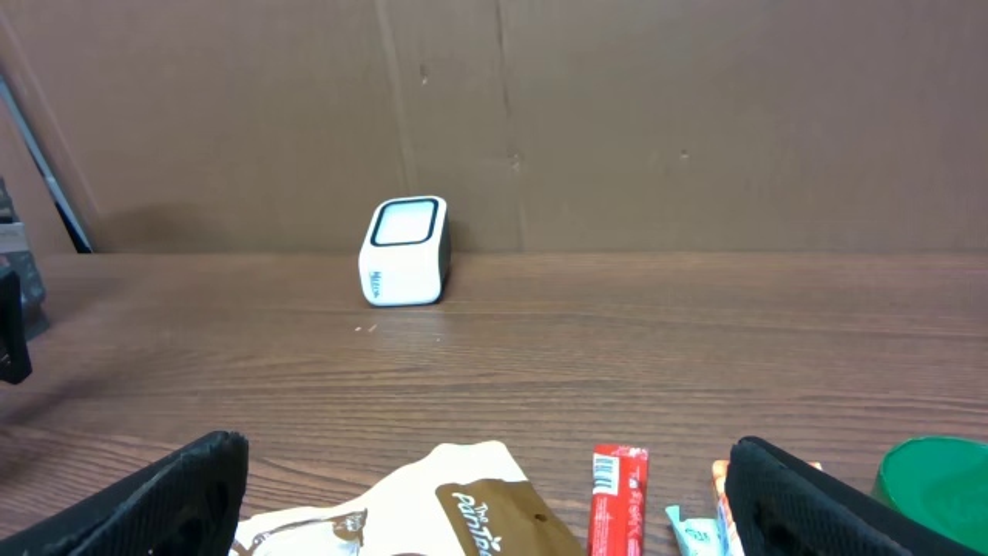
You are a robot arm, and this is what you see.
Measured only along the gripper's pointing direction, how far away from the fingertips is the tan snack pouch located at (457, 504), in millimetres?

about 126 mm

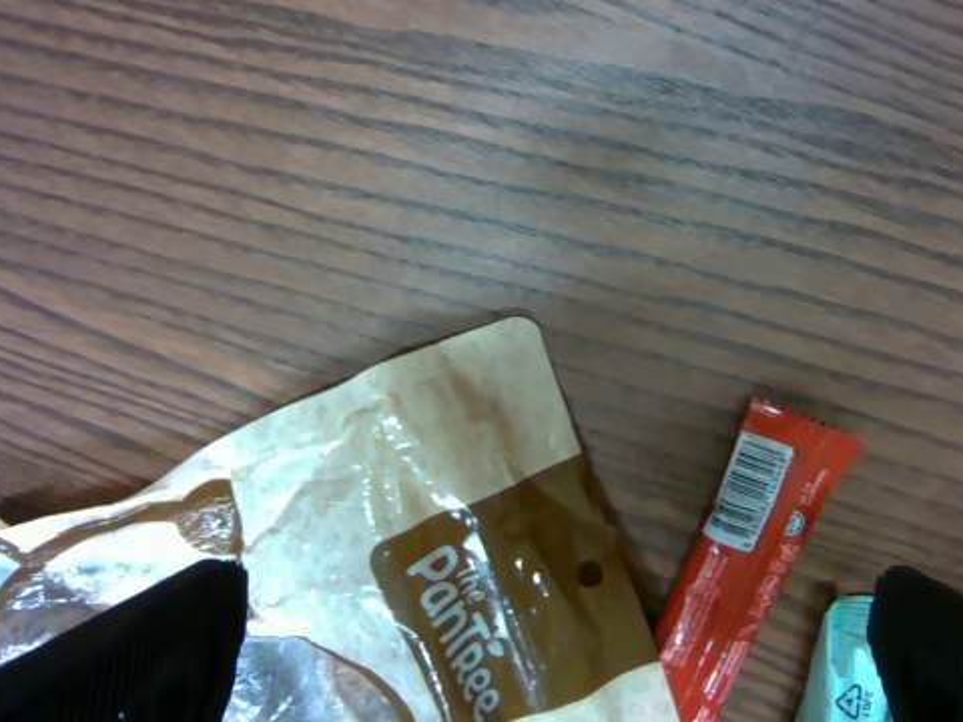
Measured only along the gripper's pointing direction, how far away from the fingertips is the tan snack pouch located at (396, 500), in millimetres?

about 69 mm

